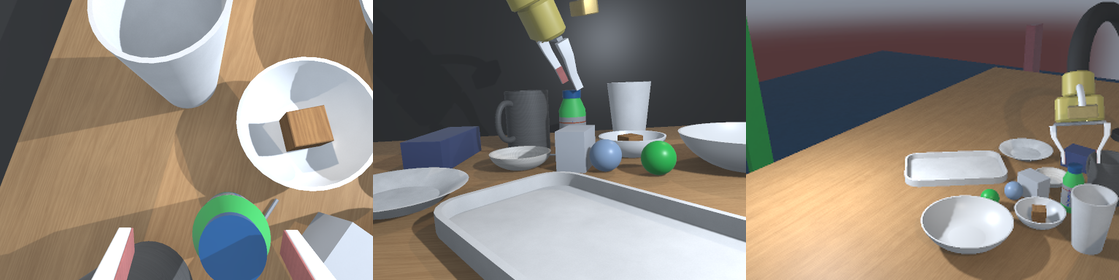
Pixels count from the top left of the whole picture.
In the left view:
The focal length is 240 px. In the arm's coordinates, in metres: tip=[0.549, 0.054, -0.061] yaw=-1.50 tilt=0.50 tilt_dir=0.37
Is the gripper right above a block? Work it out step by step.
Block: pixel (341, 247)
Where the gripper would land: (209, 236)
Gap right in the image ≈ 0.075 m
Gap up in the image ≈ -0.012 m
Image right, in the arm's axes = (cos(yaw), sin(yaw)) = (cos(-1.50), sin(-1.50)) = (0.071, -0.997)
Image up, in the arm's axes = (-sin(yaw), cos(yaw)) = (0.997, 0.071)
Move = gap right * image right + gap up * image up = 0.075 * (0.071, -0.997) + (-0.012) * (0.997, 0.071) = (-0.007, -0.076) m
Goal = tip + move = (0.549, 0.054) + (-0.007, -0.076) = (0.542, -0.022) m
Length of the move = sqrt((-0.007)^2 + (-0.076)^2) = 0.076 m
Lined up (within 0.02 m)? 0.076 >= 0.02, so no
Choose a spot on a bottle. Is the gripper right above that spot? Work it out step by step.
Bottle: pixel (231, 238)
Where the gripper would land: (209, 236)
Gap right in the image ≈ 0.010 m
Gap up in the image ≈ 0.000 m
Image right, in the arm's axes = (cos(yaw), sin(yaw)) = (cos(-1.50), sin(-1.50)) = (0.071, -0.997)
Image up, in the arm's axes = (-sin(yaw), cos(yaw)) = (0.997, 0.071)
Move = gap right * image right + gap up * image up = 0.010 * (0.071, -0.997) + 0.000 * (0.997, 0.071) = (0.001, -0.010) m
Goal = tip + move = (0.549, 0.054) + (0.001, -0.010) = (0.550, 0.044) m
Length of the move = sqrt(0.001^2 + (-0.010)^2) = 0.010 m
Lined up (within 0.02 m)? 0.010 < 0.02, so yes
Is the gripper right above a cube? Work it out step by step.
Cube: pixel (306, 128)
Where the gripper would land: (209, 236)
Gap right in the image ≈ 0.069 m
Gap up in the image ≈ 0.065 m
Image right, in the arm's axes = (cos(yaw), sin(yaw)) = (cos(-1.50), sin(-1.50)) = (0.071, -0.997)
Image up, in the arm's axes = (-sin(yaw), cos(yaw)) = (0.997, 0.071)
Move = gap right * image right + gap up * image up = 0.069 * (0.071, -0.997) + 0.065 * (0.997, 0.071) = (0.070, -0.064) m
Goal = tip + move = (0.549, 0.054) + (0.070, -0.064) = (0.619, -0.010) m
Length of the move = sqrt(0.070^2 + (-0.064)^2) = 0.095 m
Lined up (within 0.02 m)? 0.095 >= 0.02, so no
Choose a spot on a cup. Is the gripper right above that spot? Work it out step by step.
Cup: pixel (166, 38)
Where the gripper would land: (209, 236)
Gap right in the image ≈ -0.041 m
Gap up in the image ≈ 0.148 m
Image right, in the arm's axes = (cos(yaw), sin(yaw)) = (cos(-1.50), sin(-1.50)) = (0.071, -0.997)
Image up, in the arm's axes = (-sin(yaw), cos(yaw)) = (0.997, 0.071)
Move = gap right * image right + gap up * image up = -0.041 * (0.071, -0.997) + 0.148 * (0.997, 0.071) = (0.145, 0.051) m
Goal = tip + move = (0.549, 0.054) + (0.145, 0.051) = (0.694, 0.105) m
Length of the move = sqrt(0.145^2 + 0.051^2) = 0.154 m
Lined up (within 0.02 m)? 0.154 >= 0.02, so no
